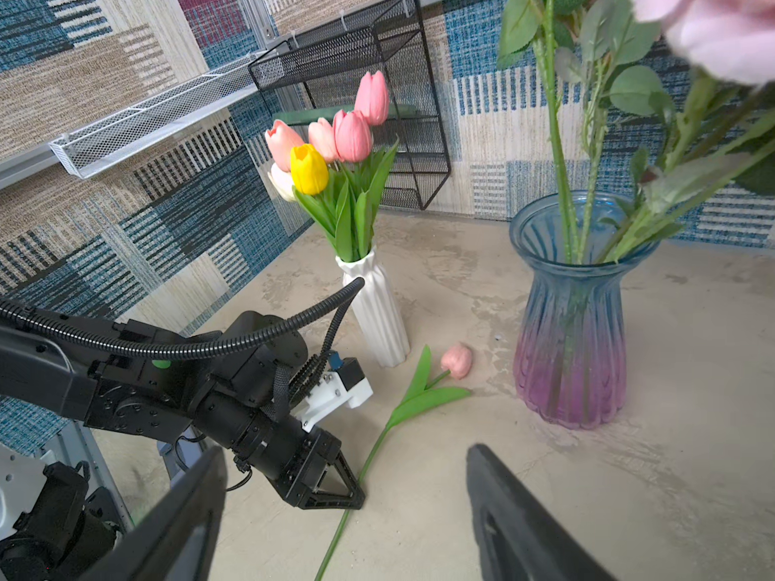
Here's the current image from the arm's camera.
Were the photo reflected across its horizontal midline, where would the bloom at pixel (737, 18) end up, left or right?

right

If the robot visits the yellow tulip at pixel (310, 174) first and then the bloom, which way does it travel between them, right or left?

right

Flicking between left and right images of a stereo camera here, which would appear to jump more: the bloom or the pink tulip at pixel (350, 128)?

the bloom

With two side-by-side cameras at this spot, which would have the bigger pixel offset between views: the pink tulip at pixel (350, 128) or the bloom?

the bloom

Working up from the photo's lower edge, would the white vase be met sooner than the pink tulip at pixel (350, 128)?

yes

